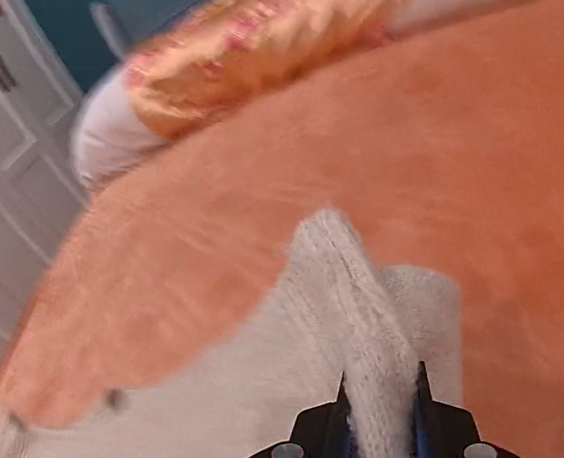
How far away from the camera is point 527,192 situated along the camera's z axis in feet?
0.866

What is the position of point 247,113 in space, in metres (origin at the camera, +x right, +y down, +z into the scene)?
(-0.077, -0.236, 0.837)

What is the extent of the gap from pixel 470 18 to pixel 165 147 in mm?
771

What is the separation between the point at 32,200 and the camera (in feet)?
5.214

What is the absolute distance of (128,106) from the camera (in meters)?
0.982

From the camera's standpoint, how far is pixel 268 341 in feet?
0.930

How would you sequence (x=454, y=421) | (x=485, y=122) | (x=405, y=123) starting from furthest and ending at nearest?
(x=405, y=123)
(x=485, y=122)
(x=454, y=421)

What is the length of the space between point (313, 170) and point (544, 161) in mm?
254

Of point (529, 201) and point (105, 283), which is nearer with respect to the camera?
point (529, 201)

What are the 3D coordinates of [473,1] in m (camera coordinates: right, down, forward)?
(0.329, -0.443, 0.642)

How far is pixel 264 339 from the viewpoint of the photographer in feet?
0.944

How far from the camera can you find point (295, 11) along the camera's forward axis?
2.514ft

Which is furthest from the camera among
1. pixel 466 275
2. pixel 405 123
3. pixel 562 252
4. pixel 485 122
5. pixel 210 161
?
pixel 210 161

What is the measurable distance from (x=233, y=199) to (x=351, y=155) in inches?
6.61

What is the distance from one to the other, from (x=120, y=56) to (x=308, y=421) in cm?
202.3

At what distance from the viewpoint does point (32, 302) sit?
806 mm

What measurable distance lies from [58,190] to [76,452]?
5.635 ft

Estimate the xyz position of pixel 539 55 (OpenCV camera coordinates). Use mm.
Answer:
(303, -227, 411)

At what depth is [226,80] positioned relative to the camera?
35.20 inches

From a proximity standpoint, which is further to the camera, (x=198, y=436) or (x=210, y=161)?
(x=210, y=161)

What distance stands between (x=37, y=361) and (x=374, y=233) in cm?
57.2

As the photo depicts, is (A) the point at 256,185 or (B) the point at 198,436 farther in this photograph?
(A) the point at 256,185

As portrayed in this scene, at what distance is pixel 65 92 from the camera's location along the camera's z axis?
6.390 ft
